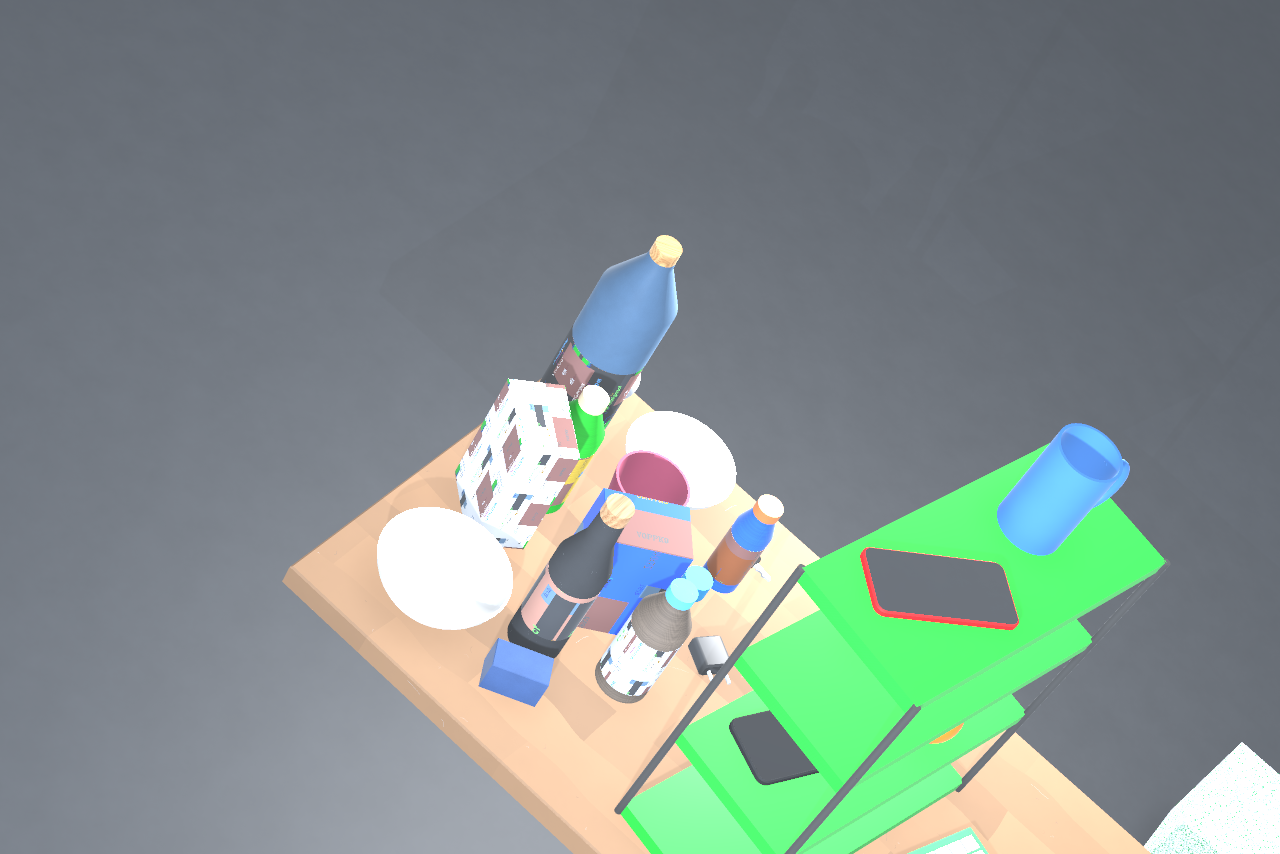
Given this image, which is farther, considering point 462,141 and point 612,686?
point 462,141

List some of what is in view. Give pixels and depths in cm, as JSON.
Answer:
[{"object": "bowl", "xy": [687, 453], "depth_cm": 295.7}]

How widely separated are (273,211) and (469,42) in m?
0.61

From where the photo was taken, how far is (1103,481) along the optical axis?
2383 millimetres

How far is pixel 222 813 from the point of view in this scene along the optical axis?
3.36 m

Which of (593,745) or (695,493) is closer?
(593,745)

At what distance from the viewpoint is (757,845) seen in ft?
8.16

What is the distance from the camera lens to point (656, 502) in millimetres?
2696

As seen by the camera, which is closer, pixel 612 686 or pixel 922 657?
pixel 922 657

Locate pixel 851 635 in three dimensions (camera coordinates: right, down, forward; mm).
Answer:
(185, 182, 2310)

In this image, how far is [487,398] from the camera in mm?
3993

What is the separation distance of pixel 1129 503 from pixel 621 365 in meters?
1.88

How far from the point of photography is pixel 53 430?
11.909 feet

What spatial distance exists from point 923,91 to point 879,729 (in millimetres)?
2670

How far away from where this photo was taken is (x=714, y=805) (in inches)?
104.48

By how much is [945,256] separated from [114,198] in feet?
4.91

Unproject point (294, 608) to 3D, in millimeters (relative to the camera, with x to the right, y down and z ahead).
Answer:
(-471, 247, 3605)

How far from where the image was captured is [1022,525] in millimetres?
2440
